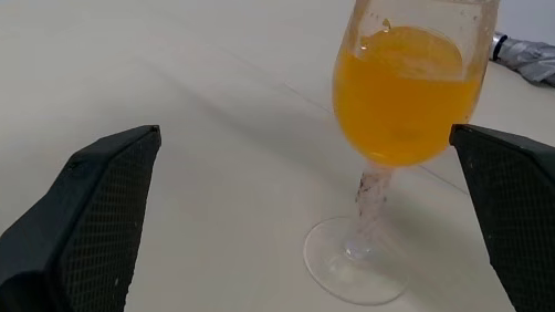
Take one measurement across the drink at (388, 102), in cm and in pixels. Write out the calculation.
True size ≈ 6.4 cm
Endpoints: (348, 138), (454, 44)
Apparent size = √((454 - 348)² + (138 - 44)²) = 142 px
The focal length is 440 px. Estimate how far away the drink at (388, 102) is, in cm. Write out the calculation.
Distance from the camera = focal length × true size / apparent size = 440 × 6.4 / 142 = 19.8 cm
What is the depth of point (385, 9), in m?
0.18
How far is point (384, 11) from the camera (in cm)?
18.5
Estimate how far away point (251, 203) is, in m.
0.30
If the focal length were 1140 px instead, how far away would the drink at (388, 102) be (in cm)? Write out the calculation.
Distance from the camera = focal length × true size / apparent size = 1140 × 6.4 / 142 = 51.4 cm
